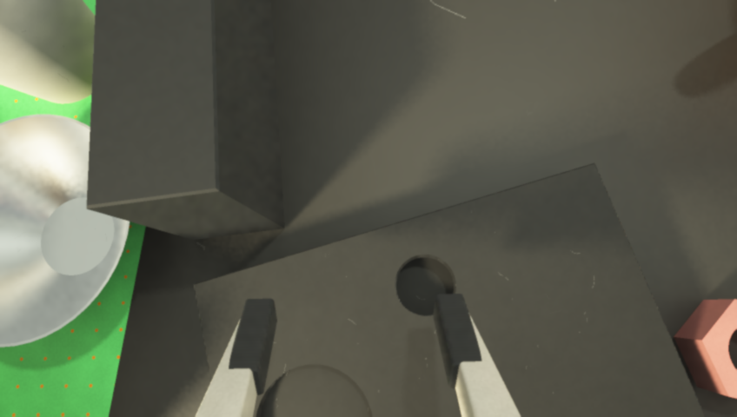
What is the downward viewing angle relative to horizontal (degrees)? 76°.
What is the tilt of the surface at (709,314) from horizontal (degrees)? 90°.
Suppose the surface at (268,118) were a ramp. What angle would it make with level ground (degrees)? 90°.
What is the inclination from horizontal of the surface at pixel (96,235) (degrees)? 0°.
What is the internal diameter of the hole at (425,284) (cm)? 2.2 cm.
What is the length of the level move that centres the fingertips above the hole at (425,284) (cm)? 2.3 cm.
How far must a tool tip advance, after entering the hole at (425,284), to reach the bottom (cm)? 1.1 cm.
